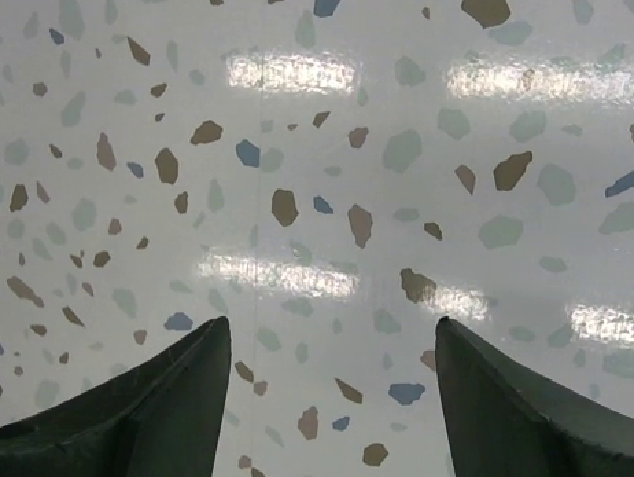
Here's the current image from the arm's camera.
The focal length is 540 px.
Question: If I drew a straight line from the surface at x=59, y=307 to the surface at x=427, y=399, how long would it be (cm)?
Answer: 23.3

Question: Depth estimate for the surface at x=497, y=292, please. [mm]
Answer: 247

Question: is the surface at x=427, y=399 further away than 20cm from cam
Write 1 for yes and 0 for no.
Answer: 1

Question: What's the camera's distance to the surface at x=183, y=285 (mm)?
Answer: 307

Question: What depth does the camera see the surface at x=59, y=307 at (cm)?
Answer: 34.2

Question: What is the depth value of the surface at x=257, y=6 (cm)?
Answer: 26.4

